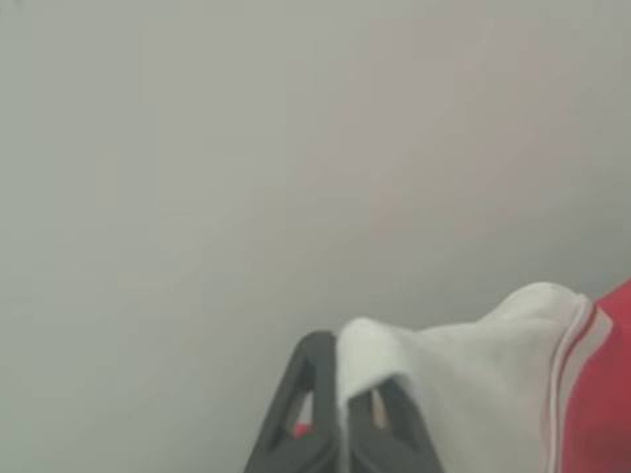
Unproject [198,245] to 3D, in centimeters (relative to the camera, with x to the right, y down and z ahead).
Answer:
(-7.3, 0.6, 41.6)

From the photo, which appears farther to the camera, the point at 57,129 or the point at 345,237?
the point at 345,237

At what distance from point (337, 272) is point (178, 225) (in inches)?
4.42

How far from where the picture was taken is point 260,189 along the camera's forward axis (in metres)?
0.415

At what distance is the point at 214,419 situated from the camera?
1.505 ft

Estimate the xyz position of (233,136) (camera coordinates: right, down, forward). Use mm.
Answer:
(-48, -60, 401)

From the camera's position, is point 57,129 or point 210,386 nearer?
point 57,129

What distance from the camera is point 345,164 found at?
0.426 m

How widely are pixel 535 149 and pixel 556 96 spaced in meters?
0.039

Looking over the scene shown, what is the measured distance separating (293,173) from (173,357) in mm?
148

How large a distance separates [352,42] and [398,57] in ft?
0.105

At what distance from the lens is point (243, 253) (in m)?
0.426

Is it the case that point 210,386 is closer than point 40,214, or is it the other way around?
point 40,214

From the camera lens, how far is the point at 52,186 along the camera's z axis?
38.1cm

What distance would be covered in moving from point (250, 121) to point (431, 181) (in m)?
0.131

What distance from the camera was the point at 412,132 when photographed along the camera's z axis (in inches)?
16.97

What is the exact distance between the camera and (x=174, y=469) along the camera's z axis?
46.3 cm

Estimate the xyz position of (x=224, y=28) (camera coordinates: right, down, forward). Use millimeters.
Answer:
(-50, -117, 380)

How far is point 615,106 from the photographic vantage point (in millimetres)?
470

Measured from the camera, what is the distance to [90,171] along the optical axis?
0.384 meters

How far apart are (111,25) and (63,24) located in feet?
0.077
